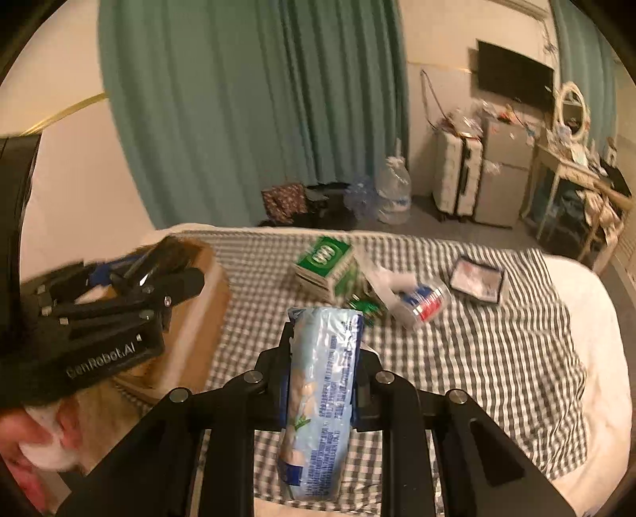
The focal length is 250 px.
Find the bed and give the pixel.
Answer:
(596, 358)

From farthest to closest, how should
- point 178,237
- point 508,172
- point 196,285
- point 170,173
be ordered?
point 508,172 → point 170,173 → point 178,237 → point 196,285

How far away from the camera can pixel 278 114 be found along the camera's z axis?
1512 mm

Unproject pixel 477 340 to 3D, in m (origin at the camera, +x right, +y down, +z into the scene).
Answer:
(0.260, 0.121, 0.325)

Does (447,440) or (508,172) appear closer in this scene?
(447,440)

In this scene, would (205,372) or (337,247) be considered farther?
(337,247)

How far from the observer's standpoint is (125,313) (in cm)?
7.3

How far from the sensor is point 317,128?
1811 millimetres

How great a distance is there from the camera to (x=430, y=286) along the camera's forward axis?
36.8 cm

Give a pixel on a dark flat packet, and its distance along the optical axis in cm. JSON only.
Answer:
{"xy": [477, 278], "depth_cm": 39.5}

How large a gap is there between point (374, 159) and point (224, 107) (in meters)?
1.286

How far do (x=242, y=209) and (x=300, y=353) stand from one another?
4.369 feet

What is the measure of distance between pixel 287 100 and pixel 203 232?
1.520 m

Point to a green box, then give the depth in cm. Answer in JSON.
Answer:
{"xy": [326, 266], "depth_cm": 41.5}

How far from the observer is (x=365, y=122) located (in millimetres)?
1707

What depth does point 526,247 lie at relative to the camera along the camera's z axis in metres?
1.277

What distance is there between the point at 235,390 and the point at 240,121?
4.685 feet

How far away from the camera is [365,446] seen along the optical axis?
257 mm

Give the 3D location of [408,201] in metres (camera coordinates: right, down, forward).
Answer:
(0.599, -0.429, 1.523)

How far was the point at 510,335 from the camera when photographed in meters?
0.319
